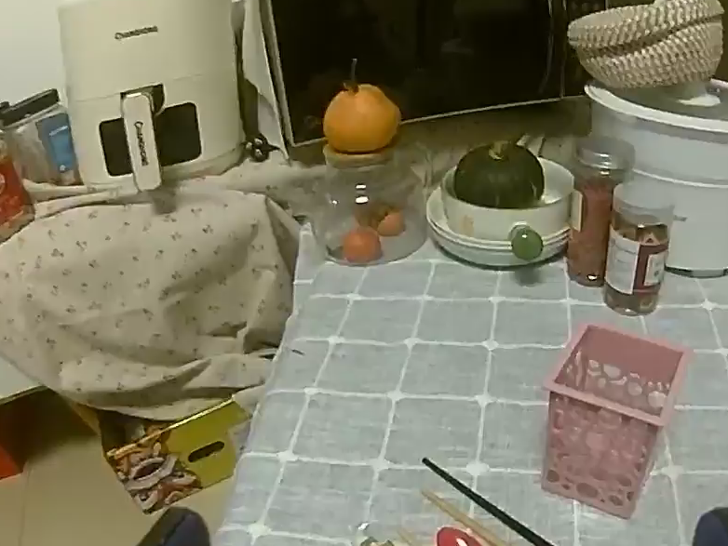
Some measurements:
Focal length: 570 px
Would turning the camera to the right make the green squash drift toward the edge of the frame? No.
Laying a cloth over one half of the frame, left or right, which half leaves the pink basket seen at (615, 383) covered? Right.
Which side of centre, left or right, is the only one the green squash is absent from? Left.
